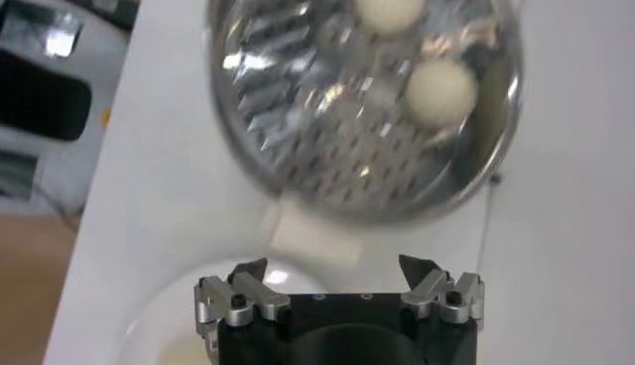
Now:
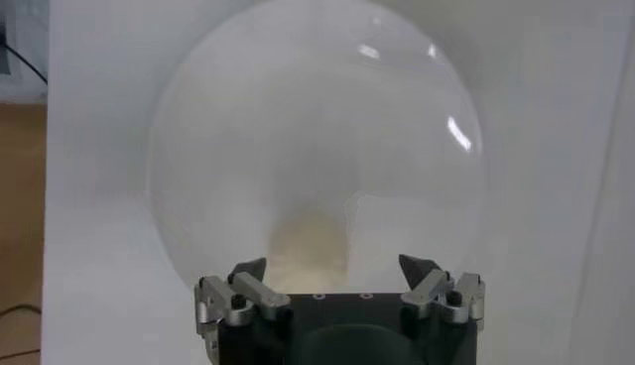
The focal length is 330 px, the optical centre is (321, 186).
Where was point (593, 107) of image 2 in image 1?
hidden
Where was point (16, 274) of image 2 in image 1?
out of view
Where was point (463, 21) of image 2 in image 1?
[349, 261]
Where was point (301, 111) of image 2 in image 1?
hidden
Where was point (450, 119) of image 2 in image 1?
hidden
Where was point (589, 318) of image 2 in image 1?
out of view
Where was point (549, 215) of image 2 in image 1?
out of view
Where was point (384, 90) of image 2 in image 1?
hidden
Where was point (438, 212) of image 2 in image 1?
out of view
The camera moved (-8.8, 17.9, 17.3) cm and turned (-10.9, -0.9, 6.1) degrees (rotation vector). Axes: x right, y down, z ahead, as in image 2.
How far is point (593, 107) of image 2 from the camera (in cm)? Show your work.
In image 1: hidden, so can't triangulate
Estimated depth ≈ 38.0 cm
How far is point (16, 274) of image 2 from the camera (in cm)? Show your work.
In image 1: out of view, so can't triangulate
Estimated depth ≈ 92.2 cm
